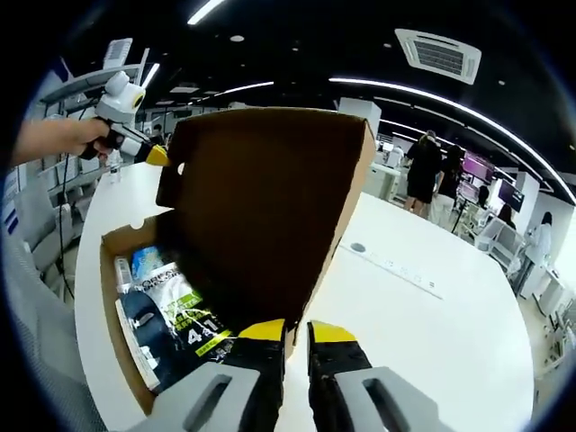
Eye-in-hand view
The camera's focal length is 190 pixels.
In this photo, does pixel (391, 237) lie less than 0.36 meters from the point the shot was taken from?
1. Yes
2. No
2
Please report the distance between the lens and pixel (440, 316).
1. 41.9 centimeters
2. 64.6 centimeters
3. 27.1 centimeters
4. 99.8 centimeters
3
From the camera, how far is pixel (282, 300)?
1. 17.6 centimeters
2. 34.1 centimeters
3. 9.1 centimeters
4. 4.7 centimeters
1
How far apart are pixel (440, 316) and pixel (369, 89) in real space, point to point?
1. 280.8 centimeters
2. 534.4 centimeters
2
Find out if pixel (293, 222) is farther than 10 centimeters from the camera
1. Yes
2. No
1
